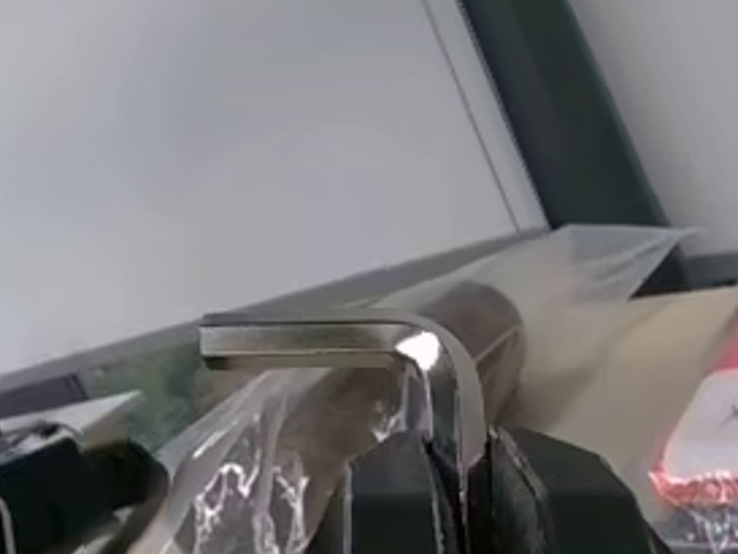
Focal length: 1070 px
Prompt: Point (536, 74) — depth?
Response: ~83.6 cm

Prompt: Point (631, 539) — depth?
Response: ~7.2 cm

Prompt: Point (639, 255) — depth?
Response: ~65.1 cm

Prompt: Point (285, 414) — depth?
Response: ~53.1 cm

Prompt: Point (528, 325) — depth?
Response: ~56.5 cm

